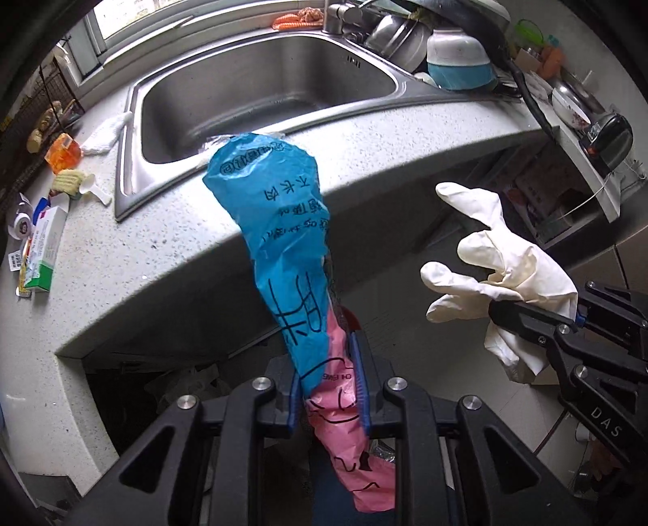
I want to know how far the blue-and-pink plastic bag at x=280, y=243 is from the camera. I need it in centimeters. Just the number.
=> 7.4
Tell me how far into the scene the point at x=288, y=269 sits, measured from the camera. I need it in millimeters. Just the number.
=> 76
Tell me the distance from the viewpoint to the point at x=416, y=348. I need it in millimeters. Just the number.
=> 917
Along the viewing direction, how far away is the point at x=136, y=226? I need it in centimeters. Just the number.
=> 17.7
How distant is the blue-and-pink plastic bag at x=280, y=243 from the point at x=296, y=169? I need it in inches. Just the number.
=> 1.0
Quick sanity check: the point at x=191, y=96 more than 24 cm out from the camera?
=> yes
